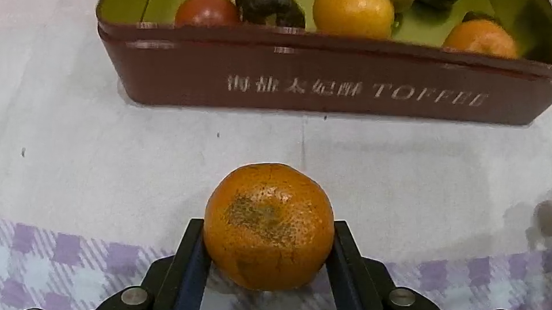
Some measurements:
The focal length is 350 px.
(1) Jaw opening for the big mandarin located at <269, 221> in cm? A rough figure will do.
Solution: 4
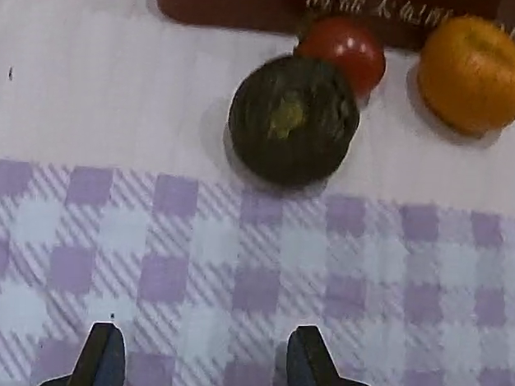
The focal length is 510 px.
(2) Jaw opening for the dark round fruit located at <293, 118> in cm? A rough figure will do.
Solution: 4
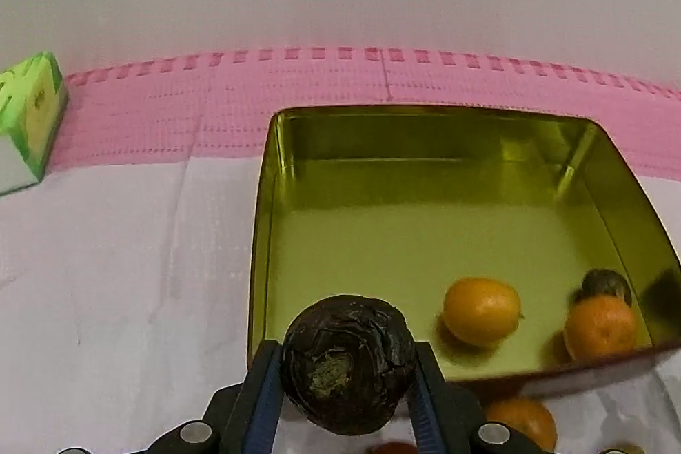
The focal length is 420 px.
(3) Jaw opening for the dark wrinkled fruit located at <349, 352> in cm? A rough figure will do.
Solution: 3
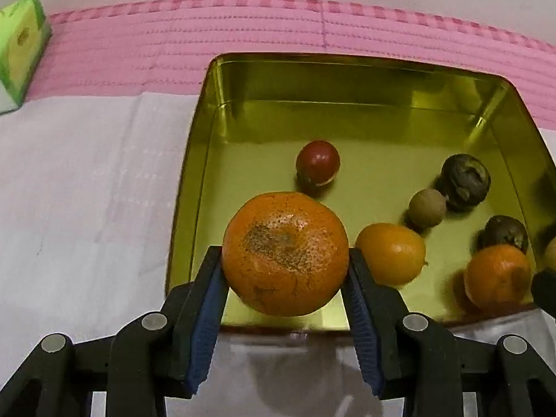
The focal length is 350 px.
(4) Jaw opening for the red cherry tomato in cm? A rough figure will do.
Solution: 3
